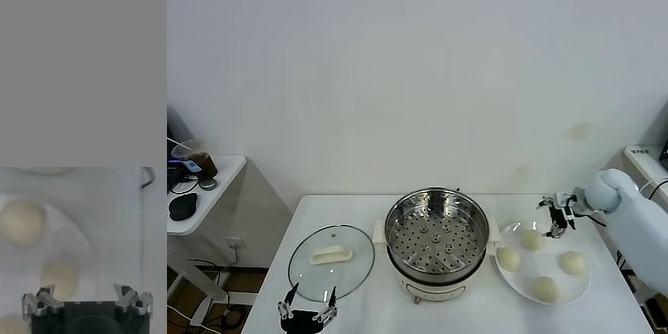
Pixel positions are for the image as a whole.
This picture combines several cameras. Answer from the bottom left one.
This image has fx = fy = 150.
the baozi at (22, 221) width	90 millimeters.
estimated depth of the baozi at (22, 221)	305 millimeters.
